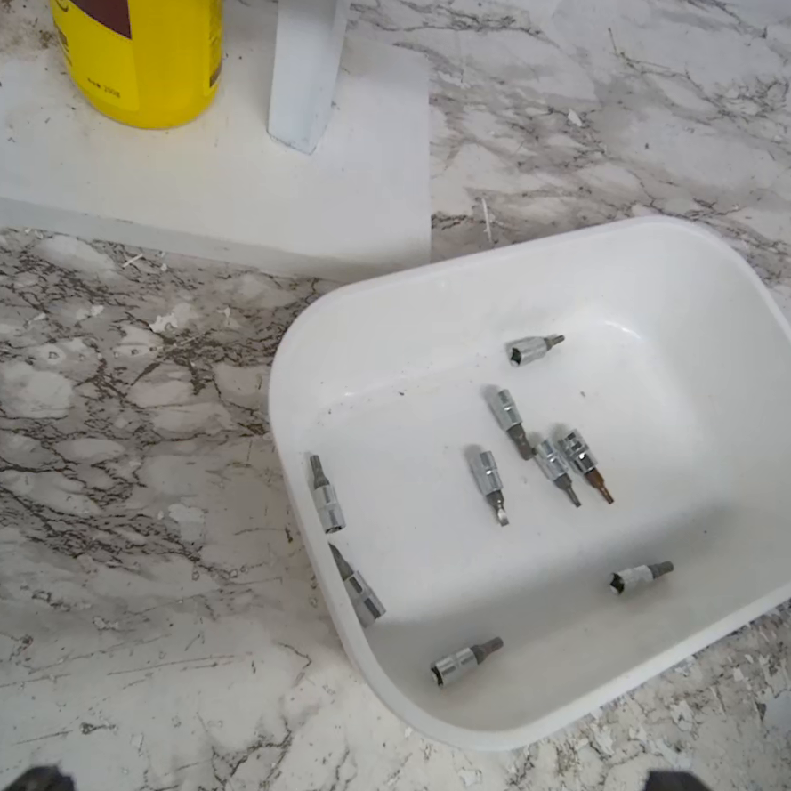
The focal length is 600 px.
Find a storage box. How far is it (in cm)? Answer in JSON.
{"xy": [722, 395], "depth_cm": 31.5}
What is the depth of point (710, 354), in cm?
31.5
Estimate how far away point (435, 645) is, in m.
0.257
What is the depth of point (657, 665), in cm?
20.9
